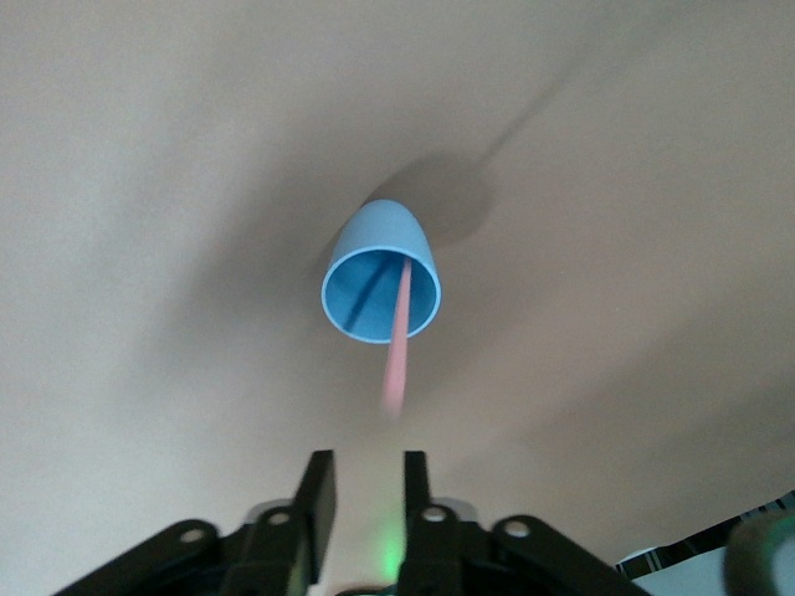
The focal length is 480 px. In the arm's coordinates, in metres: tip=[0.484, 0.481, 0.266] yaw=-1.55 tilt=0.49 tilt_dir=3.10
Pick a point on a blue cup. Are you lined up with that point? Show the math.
Blue cup: pixel (381, 235)
Where the gripper would land: (388, 238)
Offset right in the image ~ -0.004 m
Offset up in the image ~ 0.003 m
Image right, in the arm's axes = (cos(yaw), sin(yaw)) = (cos(-1.55), sin(-1.55)) = (0.021, -1.000)
Image up, in the arm's axes = (-sin(yaw), cos(yaw)) = (1.000, 0.021)
Move = offset right * image right + offset up * image up = -0.004 * (0.021, -1.000) + 0.003 * (1.000, 0.021) = (0.003, 0.004) m
Goal = tip + move = (0.484, 0.481) + (0.003, 0.004) = (0.487, 0.485) m
Length of the move = sqrt(0.003**2 + 0.004**2) = 0.005 m
Lined up (within 0.02 m)? 0.005 < 0.02, so yes
